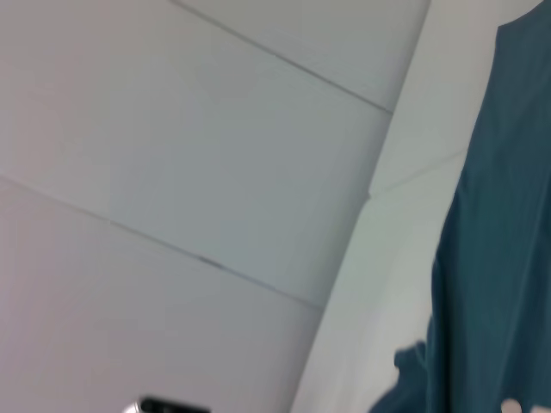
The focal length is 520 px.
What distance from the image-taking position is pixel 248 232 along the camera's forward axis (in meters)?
0.921

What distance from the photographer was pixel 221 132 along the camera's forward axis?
925 millimetres

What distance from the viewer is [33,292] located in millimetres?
836

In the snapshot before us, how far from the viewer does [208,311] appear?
2.934 ft

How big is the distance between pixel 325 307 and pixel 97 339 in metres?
0.388

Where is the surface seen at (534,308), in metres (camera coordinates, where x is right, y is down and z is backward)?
(0.195, 0.077, -0.406)

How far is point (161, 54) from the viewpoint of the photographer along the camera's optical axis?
91.1cm

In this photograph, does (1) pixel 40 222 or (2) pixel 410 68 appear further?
(2) pixel 410 68

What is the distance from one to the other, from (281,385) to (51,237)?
1.502 ft

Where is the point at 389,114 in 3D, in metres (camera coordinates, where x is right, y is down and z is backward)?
(0.208, -0.179, -0.998)

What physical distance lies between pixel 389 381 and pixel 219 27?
0.667 m

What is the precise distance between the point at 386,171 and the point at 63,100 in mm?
548

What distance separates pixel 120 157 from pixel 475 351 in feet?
2.130

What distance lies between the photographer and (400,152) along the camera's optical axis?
2.780 feet

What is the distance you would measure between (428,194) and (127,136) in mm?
506

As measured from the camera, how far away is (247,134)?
0.935 meters

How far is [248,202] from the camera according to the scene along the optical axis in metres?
0.926

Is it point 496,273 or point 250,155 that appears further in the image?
point 250,155

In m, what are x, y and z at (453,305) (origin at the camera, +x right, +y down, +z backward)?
(0.170, 0.095, -0.516)

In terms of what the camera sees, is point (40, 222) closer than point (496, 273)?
No

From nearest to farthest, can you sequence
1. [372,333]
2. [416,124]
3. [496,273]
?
[496,273]
[372,333]
[416,124]

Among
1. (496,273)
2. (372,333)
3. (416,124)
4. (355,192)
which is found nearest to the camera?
(496,273)

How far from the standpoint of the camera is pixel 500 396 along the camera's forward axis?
396mm
